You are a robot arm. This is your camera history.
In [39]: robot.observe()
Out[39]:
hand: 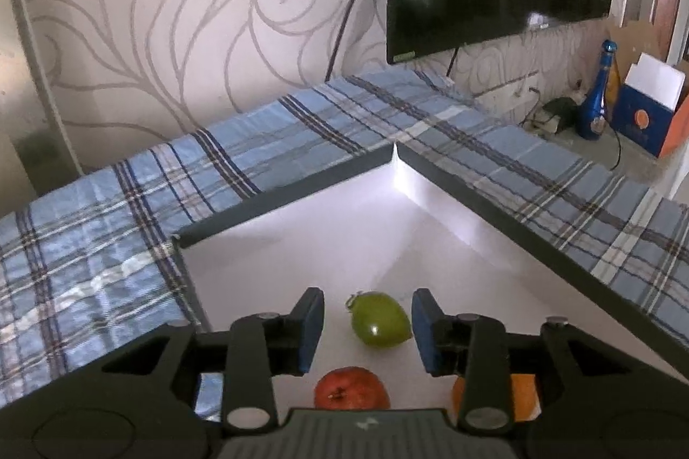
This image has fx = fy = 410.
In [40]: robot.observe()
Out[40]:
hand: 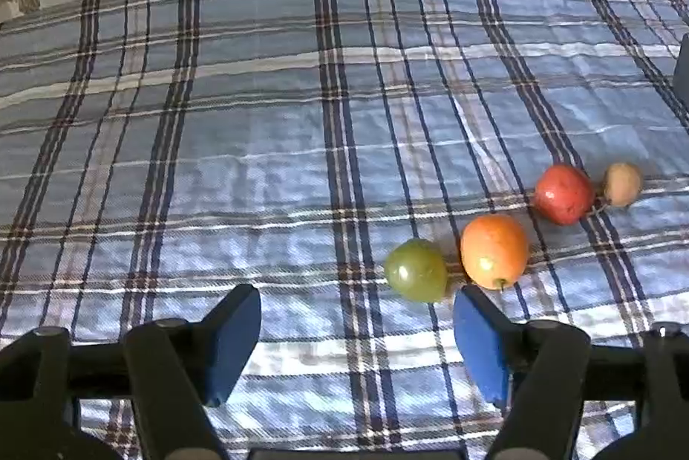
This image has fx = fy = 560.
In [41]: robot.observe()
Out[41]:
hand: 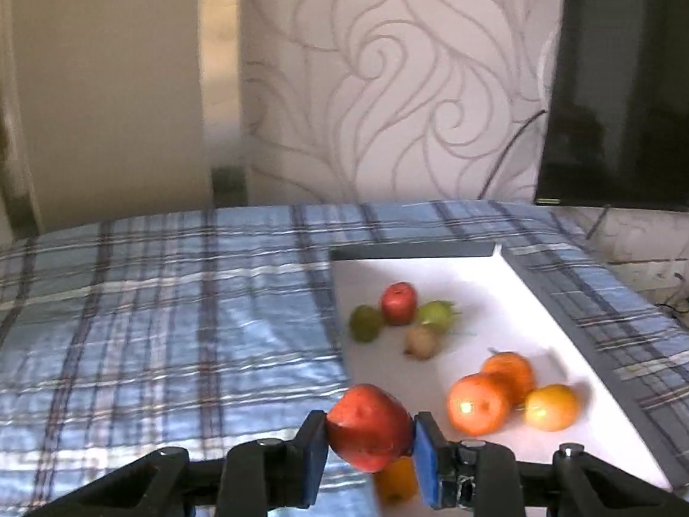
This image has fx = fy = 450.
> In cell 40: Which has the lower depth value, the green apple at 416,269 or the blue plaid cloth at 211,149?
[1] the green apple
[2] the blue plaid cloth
1
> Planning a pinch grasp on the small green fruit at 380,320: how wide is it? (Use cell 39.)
27 mm
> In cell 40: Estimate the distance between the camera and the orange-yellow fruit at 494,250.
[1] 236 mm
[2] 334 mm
1
